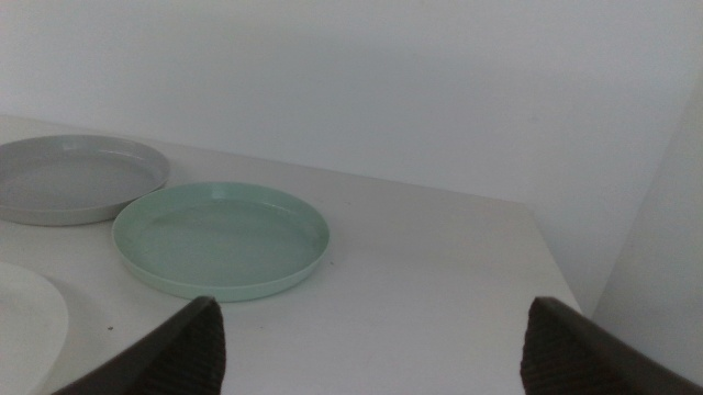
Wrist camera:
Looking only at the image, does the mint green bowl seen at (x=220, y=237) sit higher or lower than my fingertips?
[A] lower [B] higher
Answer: B
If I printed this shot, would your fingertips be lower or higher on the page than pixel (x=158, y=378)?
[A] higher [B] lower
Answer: A
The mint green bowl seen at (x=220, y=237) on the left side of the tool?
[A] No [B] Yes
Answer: B
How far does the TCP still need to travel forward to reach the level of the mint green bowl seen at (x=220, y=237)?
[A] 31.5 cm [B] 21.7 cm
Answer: A
